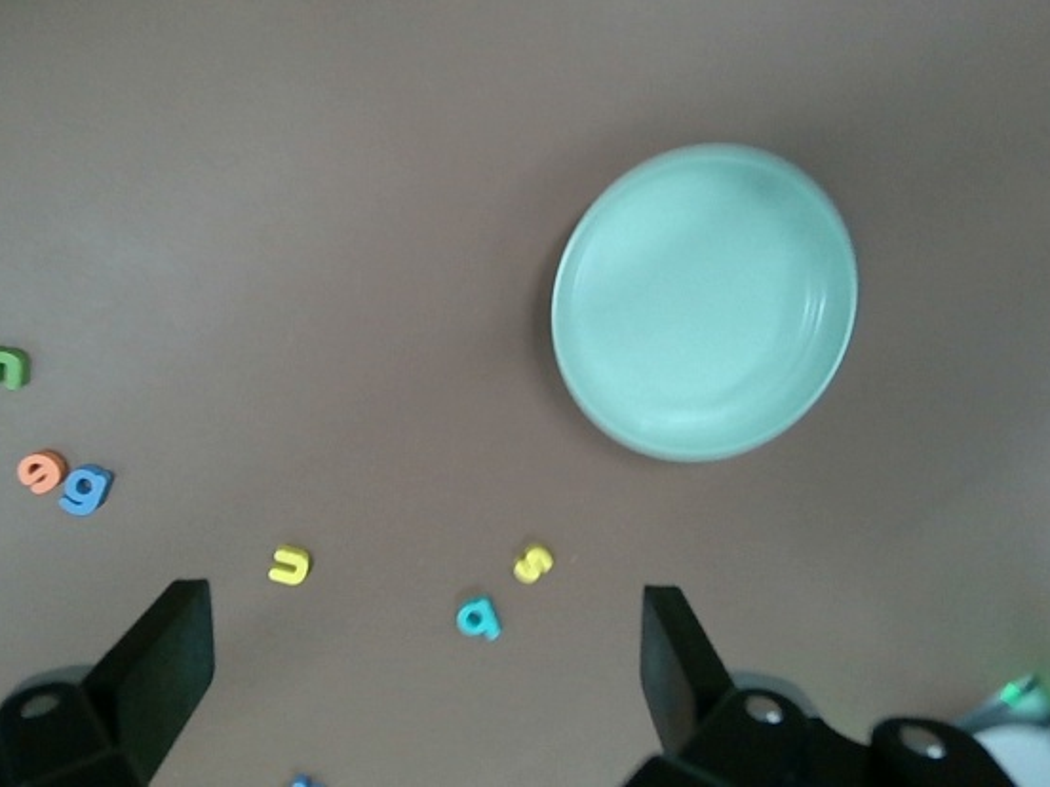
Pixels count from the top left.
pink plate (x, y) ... Not in view.
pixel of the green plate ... (706, 301)
